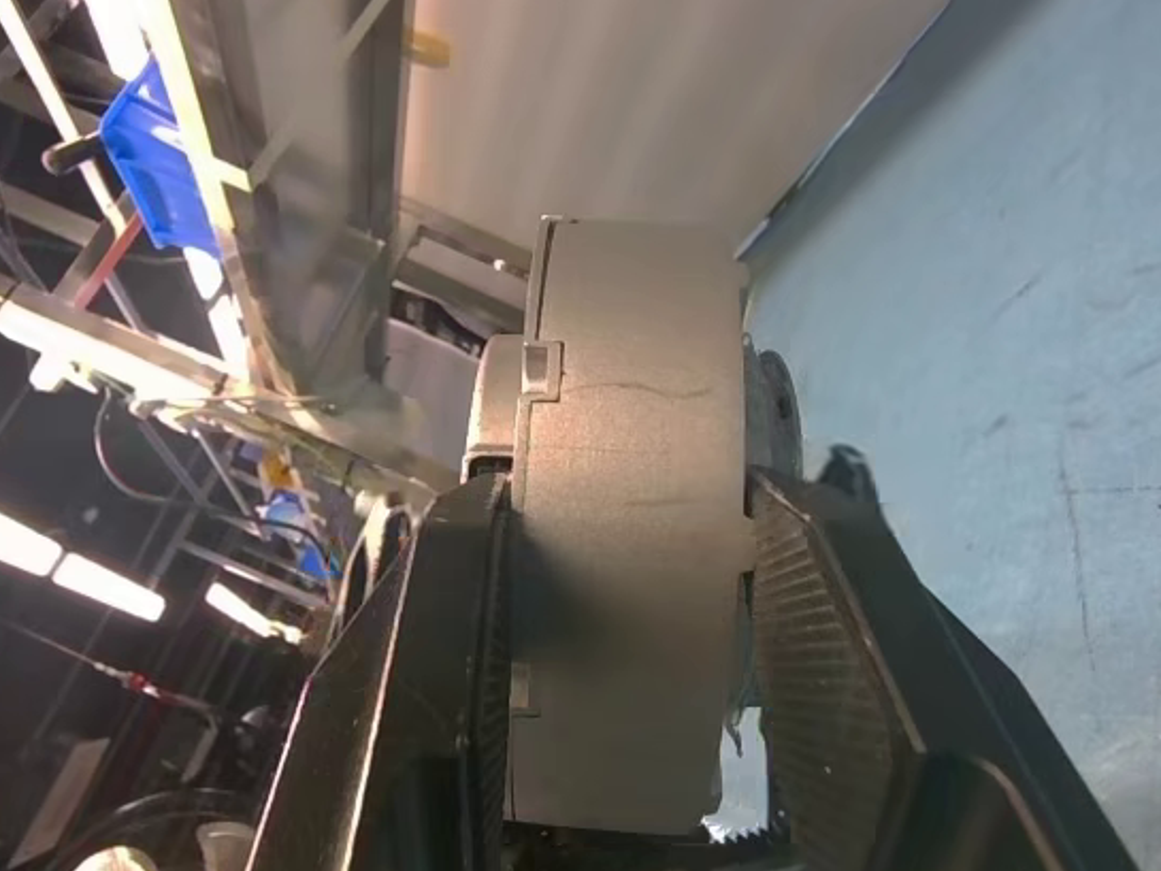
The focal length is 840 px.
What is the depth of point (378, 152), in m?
0.923
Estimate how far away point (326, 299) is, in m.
0.957
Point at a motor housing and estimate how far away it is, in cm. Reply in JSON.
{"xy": [629, 527], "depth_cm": 9.1}
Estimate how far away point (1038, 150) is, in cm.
38.6
